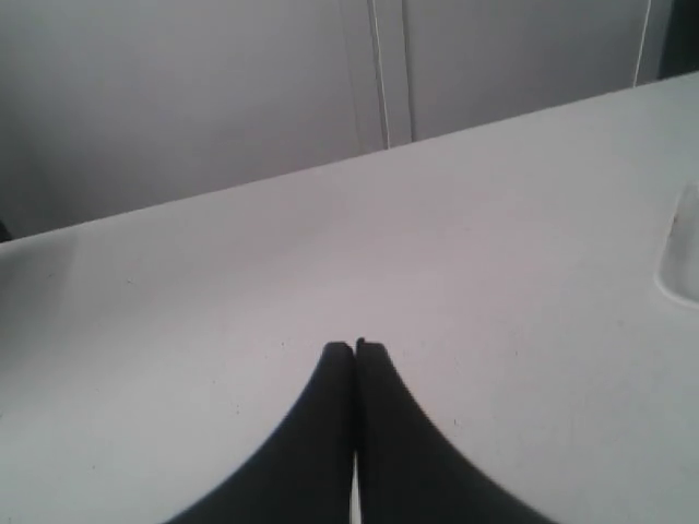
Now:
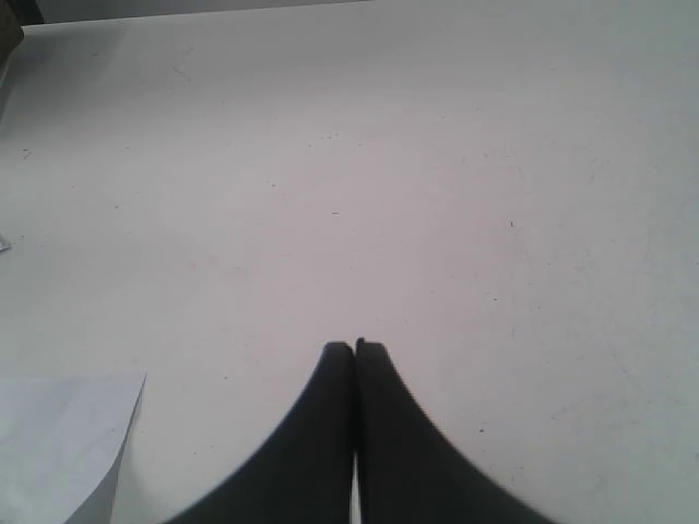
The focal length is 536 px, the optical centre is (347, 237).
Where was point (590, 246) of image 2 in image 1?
[528, 435]
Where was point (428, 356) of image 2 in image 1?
out of view
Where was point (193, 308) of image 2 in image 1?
out of view
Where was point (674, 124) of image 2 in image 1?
[580, 280]
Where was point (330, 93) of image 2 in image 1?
[281, 288]
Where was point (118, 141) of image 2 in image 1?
[93, 382]
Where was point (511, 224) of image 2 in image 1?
[459, 421]
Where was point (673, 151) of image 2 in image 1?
[583, 311]
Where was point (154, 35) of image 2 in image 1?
[110, 242]
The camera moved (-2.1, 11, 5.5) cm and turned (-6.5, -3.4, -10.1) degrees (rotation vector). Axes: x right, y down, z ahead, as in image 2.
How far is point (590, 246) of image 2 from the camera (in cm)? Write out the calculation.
Match in image 1: (528, 435)
Lens distortion: small
Without the rotation = (528, 435) rotated by (6.5, 3.4, 10.1) degrees = (524, 402)
Shift in y = 402 − 246 = 156 px
Pixels from centre = 402 − 237 = 165 px
Depth = (focal length × move down − pixels from centre × move ahead) / shift = (536 × 11 − 165 × 5.5) / 156 = (5896 − 907.5) / 156 = 4988.5 / 156 = 32.0 cm
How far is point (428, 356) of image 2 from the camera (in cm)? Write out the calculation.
Match in image 1: out of view, so can't triangulate
Depth ≈ 26.9 cm
